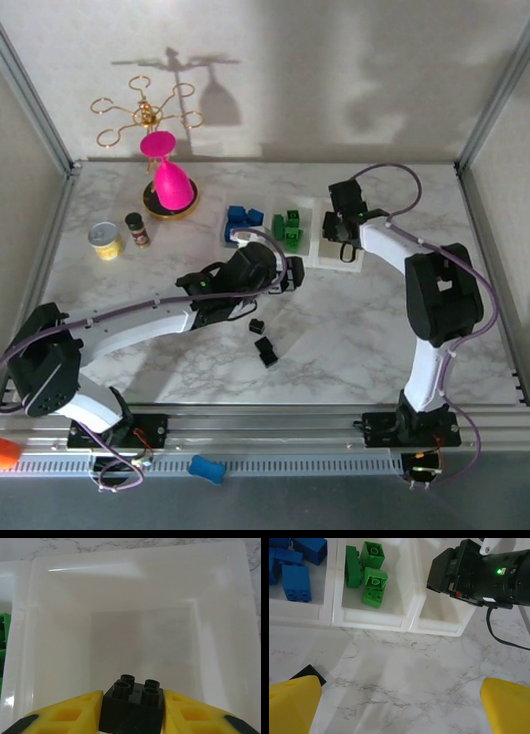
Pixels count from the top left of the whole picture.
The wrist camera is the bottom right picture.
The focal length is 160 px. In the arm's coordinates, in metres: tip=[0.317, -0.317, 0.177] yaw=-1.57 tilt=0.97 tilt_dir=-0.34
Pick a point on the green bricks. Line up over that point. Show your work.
Green bricks: pixel (369, 572)
Going straight down, the gripper lands at: (352, 692)
Offset right in the picture ≈ -0.005 m (measured in the arm's xy plane; from this camera angle, the point appears right of the landing spot)
Offset up in the picture ≈ 0.172 m
Picture right, in the arm's axes = (cos(yaw), sin(yaw)) = (cos(-1.57), sin(-1.57)) = (0.001, -1.000)
Picture up, in the arm's axes = (-sin(yaw), cos(yaw)) = (1.000, 0.001)
Move = offset right · picture right + offset up · picture up = -0.005 · (0.001, -1.000) + 0.172 · (1.000, 0.001) = (0.172, 0.005) m
Target = tip + move = (0.317, -0.317) + (0.172, 0.005) = (0.489, -0.312) m
Length of the move = √(0.172² + 0.005²) = 0.172 m
Lined up to begin with (within 0.02 m)? 0.172 ≥ 0.02, so no
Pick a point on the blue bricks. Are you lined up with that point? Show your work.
Blue bricks: pixel (293, 579)
Going straight down, the gripper lands at: (352, 692)
Offset right in the picture ≈ -0.102 m
Offset up in the picture ≈ 0.142 m
Picture right, in the arm's axes = (cos(yaw), sin(yaw)) = (cos(-1.57), sin(-1.57)) = (0.001, -1.000)
Picture up, in the arm's axes = (-sin(yaw), cos(yaw)) = (1.000, 0.001)
Move = offset right · picture right + offset up · picture up = -0.102 · (0.001, -1.000) + 0.142 · (1.000, 0.001) = (0.142, 0.102) m
Target = tip + move = (0.317, -0.317) + (0.142, 0.102) = (0.459, -0.215) m
Length of the move = √(0.142² + 0.102²) = 0.175 m
Lined up (within 0.02 m)? 0.175 ≥ 0.02, so no
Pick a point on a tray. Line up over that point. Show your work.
Tray: pixel (410, 625)
Going straight down, the gripper lands at: (352, 692)
Offset right in the picture ≈ 0.076 m
Offset up in the picture ≈ 0.105 m
Picture right, in the arm's axes = (cos(yaw), sin(yaw)) = (cos(-1.57), sin(-1.57)) = (0.001, -1.000)
Picture up, in the arm's axes = (-sin(yaw), cos(yaw)) = (1.000, 0.001)
Move = offset right · picture right + offset up · picture up = 0.076 · (0.001, -1.000) + 0.105 · (1.000, 0.001) = (0.105, -0.076) m
Target = tip + move = (0.317, -0.317) + (0.105, -0.076) = (0.422, -0.393) m
Length of the move = √(0.105² + (-0.076)²) = 0.130 m
Lined up to begin with (within 0.02 m)? 0.130 ≥ 0.02, so no
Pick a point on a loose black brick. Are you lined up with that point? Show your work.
Loose black brick: pixel (309, 670)
Going straight down, the gripper lands at: (352, 692)
Offset right in the picture ≈ -0.059 m
Offset up in the picture ≈ 0.023 m
Picture right, in the arm's axes = (cos(yaw), sin(yaw)) = (cos(-1.57), sin(-1.57)) = (0.001, -1.000)
Picture up, in the arm's axes = (-sin(yaw), cos(yaw)) = (1.000, 0.001)
Move = offset right · picture right + offset up · picture up = -0.059 · (0.001, -1.000) + 0.023 · (1.000, 0.001) = (0.023, 0.059) m
Target = tip + move = (0.317, -0.317) + (0.023, 0.059) = (0.340, -0.258) m
Length of the move = √(0.023² + 0.059²) = 0.063 m
Lined up (within 0.02 m)? 0.063 ≥ 0.02, so no
